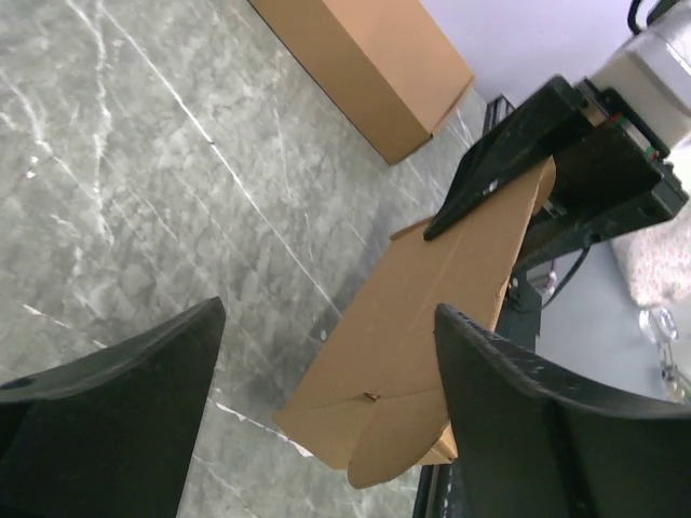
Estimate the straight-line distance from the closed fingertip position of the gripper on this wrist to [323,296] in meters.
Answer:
0.211

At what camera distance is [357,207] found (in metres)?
0.421

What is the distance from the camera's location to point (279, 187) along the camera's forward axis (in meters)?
0.369

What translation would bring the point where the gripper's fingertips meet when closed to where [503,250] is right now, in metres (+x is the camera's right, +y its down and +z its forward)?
(0.082, -0.023, 0.051)

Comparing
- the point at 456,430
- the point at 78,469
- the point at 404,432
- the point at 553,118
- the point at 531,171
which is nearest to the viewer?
the point at 78,469

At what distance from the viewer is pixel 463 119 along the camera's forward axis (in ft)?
2.027

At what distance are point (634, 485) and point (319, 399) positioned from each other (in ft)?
0.585

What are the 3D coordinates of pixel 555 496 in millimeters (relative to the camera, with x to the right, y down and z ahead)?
(34, 37, 66)

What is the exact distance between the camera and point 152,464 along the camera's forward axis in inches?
3.78

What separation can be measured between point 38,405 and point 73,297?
0.221m

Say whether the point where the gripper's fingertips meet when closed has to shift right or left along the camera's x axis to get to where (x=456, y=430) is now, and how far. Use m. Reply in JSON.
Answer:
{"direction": "right", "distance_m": 0.037}

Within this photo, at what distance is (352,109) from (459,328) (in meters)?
0.377

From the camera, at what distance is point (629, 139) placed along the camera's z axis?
22.0 cm

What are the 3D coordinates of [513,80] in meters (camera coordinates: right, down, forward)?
(0.282, -0.303, 0.699)

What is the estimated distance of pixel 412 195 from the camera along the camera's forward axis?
1.577ft

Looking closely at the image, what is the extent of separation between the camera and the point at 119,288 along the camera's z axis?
26.5cm

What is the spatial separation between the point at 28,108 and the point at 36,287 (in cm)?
11.9

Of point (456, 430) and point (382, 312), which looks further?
point (382, 312)

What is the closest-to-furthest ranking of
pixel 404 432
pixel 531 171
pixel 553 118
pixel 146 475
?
pixel 146 475, pixel 404 432, pixel 553 118, pixel 531 171

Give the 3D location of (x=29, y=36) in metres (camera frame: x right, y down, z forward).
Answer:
(-0.212, -0.152, 0.282)

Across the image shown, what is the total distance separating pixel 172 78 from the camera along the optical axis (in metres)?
0.339

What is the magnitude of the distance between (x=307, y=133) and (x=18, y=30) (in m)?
0.226

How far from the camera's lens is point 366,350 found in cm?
22.3

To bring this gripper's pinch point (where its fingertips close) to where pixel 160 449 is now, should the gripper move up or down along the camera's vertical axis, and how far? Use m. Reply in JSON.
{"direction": "down", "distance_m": 0.027}

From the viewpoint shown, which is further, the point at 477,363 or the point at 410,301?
the point at 410,301

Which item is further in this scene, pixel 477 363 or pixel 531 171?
pixel 531 171

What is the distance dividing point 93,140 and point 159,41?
0.379 feet
